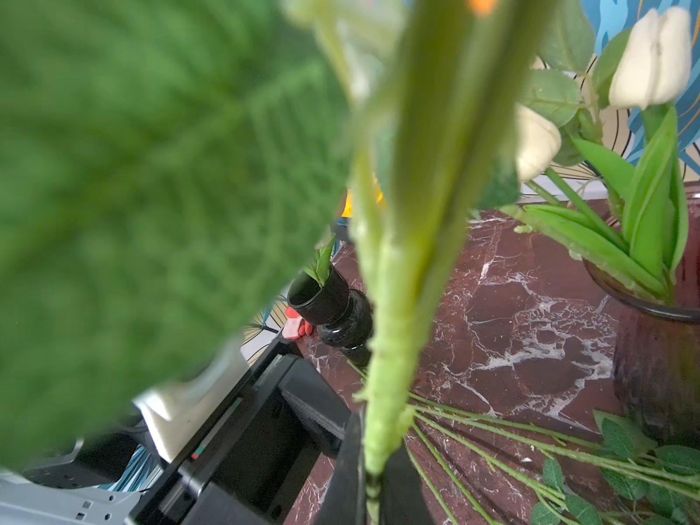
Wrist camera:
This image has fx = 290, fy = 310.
### What's the camera depth reading for pixel (404, 479) (cm)?
6.7 centimeters

### How long would a straight line from pixel (454, 478) to pixel (404, 479) be (cm)?
35.0 centimeters

### does pixel (241, 423) exceed 8 centimeters in distance from the camera
Yes or no?
Yes

